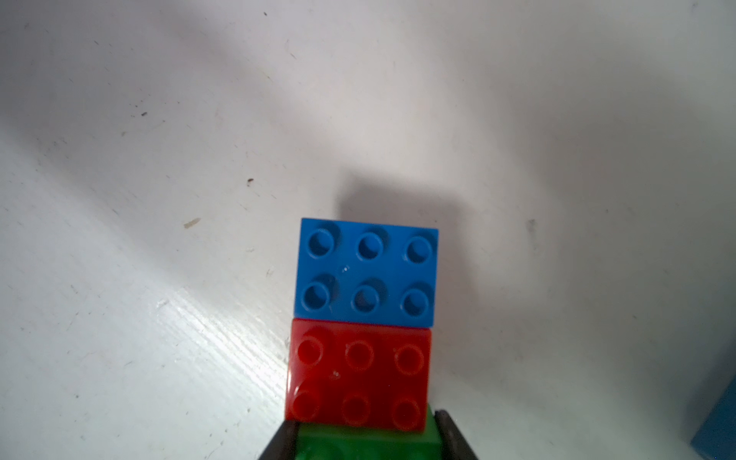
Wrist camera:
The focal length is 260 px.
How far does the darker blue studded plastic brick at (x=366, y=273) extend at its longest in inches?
Approx. 1.6in.
